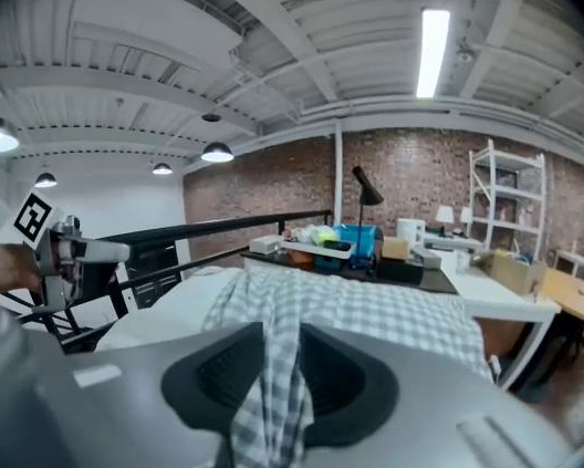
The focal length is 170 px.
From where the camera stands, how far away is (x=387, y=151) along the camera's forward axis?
2.385m

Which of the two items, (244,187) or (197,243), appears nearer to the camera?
(244,187)

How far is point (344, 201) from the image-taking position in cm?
288.0

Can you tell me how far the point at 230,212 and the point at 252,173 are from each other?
1314 millimetres

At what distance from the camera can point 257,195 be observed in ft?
12.711

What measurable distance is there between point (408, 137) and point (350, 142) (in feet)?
3.180

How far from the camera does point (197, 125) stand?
318.2cm

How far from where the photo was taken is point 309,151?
10.098 ft

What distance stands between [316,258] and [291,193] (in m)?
2.736

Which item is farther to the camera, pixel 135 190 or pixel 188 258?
pixel 188 258

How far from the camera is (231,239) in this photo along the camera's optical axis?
4572 mm

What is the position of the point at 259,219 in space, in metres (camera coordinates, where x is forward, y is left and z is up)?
(1.339, 0.265, 0.119)

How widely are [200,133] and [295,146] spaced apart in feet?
8.470

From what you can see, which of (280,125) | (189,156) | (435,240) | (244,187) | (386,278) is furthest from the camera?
(189,156)

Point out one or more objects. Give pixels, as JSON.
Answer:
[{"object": "checked cloth", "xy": [273, 411]}]

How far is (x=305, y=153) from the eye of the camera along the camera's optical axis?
3.116m

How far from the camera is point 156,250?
490.3cm

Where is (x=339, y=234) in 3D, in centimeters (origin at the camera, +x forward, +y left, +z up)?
(95.5, -27.3, 0.1)
